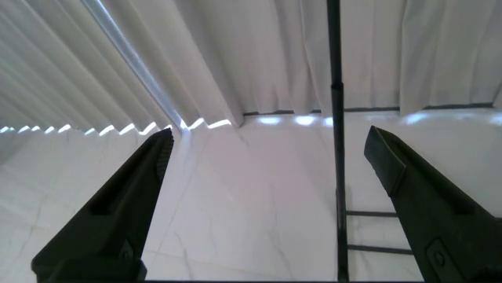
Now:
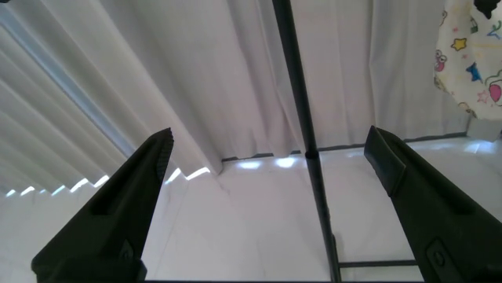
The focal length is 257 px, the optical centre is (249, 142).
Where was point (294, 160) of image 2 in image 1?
[313, 119]
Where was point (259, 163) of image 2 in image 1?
[279, 120]
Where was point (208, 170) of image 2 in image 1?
[229, 123]
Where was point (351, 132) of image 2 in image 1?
[373, 95]
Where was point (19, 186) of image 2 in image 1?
[57, 123]
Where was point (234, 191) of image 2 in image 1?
[254, 143]
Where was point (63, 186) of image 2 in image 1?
[93, 129]
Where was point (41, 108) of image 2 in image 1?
[79, 49]
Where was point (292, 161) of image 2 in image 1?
[312, 120]
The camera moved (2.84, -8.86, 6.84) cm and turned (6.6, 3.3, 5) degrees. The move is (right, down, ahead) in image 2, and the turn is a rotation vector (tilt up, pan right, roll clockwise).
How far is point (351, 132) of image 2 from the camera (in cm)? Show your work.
Match in image 1: (373, 95)
Lens distortion: small
Corrected for the turn = (373, 95) rotated by (-6.6, -3.3, -5) degrees = (350, 116)
Parallax in y = 116 - 132 = -16 px
Pixels from centre = 116 - 142 = -26 px
Depth = (focal length * move down - pixels from centre * move ahead) / parallax = (257 * (-8.86) - (-26) * 6.84) / (-16) = (-2277.02 - (-177.84)) / (-16) = -2099.18 / (-16) = 131.2 cm
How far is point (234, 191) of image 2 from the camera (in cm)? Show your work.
Match in image 1: (254, 143)
Lens distortion: small
Corrected for the turn = (254, 143) rotated by (-6.6, -3.3, -5) degrees = (241, 173)
Parallax in y = 173 - 191 = -18 px
Pixels from centre = 173 - 142 = 31 px
Depth = (focal length * move down - pixels from centre * move ahead) / parallax = (257 * (-8.86) - 31 * 6.84) / (-18) = (-2277.02 - 212.04) / (-18) = -2489.06 / (-18) = 138.3 cm
